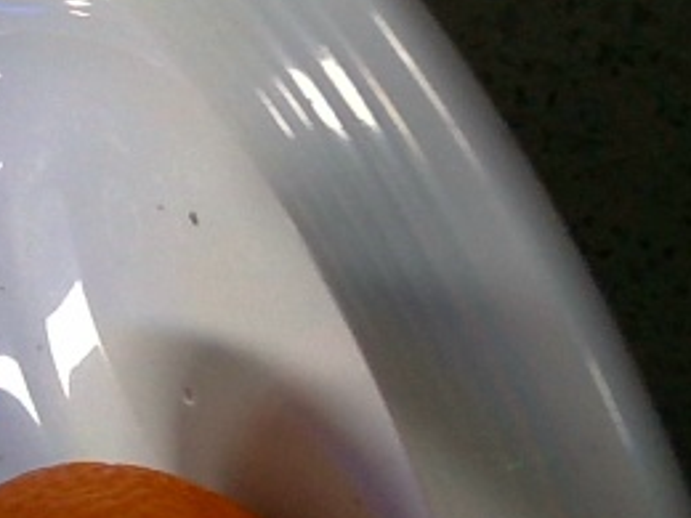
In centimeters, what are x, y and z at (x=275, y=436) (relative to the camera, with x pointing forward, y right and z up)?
(15.0, -1.0, -2.5)

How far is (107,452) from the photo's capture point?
19.1 centimetres

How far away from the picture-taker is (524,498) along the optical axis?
0.07 m

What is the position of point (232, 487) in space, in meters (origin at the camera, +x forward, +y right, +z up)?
(0.164, -0.018, -0.035)

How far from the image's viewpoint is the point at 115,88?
0.474 ft

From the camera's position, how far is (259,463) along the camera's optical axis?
0.511 feet

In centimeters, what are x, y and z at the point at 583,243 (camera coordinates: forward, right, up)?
(10.8, 2.3, 0.2)

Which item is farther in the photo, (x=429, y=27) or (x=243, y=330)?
(x=243, y=330)

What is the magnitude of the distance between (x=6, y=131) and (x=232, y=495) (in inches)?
2.72

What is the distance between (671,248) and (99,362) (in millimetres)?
110

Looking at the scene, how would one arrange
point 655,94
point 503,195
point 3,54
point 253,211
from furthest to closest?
1. point 3,54
2. point 253,211
3. point 655,94
4. point 503,195

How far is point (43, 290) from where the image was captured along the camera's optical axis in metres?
0.19

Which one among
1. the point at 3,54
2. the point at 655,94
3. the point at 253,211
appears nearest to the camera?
the point at 655,94

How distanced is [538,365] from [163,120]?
3.32 inches

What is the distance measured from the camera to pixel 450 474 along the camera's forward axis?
0.265 ft

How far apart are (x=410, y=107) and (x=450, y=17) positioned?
1.73 inches

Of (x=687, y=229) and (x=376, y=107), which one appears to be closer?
(x=376, y=107)

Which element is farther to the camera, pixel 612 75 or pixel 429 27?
pixel 612 75

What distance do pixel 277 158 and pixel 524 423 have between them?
0.03 m

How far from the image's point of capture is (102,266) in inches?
6.66

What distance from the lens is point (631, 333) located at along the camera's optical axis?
10.8cm

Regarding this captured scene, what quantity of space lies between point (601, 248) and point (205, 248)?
5.8 centimetres

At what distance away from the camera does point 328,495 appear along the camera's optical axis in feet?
0.47
